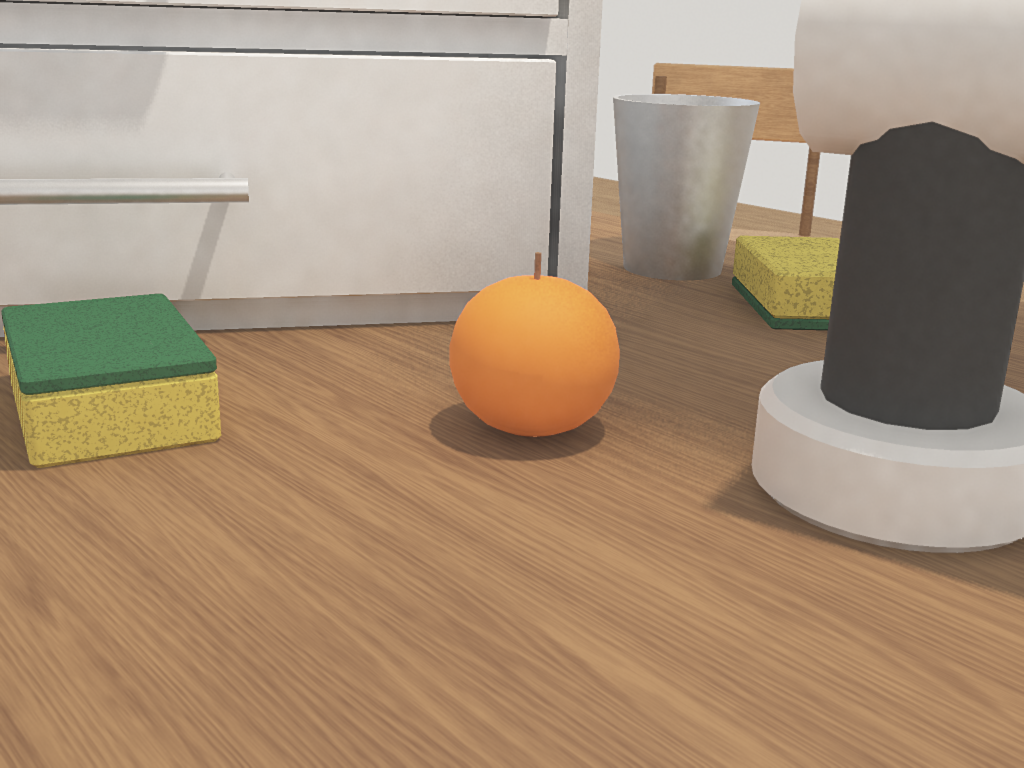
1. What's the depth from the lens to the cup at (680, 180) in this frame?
It's roughly 647 mm from the lens.
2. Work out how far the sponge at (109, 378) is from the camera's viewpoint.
377 mm or so.
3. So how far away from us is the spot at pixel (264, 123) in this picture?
Estimated at 506 mm.
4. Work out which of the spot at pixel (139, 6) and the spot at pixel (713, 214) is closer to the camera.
The spot at pixel (139, 6) is closer.
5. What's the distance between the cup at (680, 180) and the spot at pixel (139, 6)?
Looks like 320 mm.
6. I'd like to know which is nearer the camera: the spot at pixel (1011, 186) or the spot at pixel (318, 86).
The spot at pixel (1011, 186) is closer.
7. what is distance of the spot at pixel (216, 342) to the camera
The spot at pixel (216, 342) sits about 524 mm away.
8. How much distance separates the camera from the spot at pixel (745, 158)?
664 mm.
